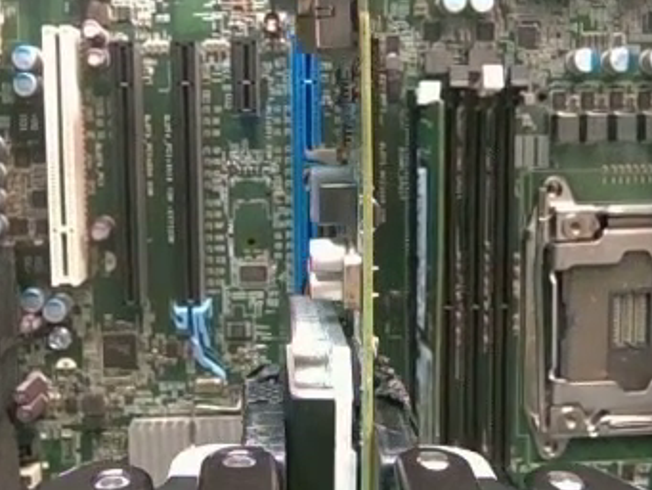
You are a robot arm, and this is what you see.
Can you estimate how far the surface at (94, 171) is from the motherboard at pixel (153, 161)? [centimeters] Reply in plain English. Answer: Just about 2.1 cm.
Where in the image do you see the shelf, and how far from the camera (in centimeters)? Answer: I'd need a view that shows the shelf, and this one doesn't.
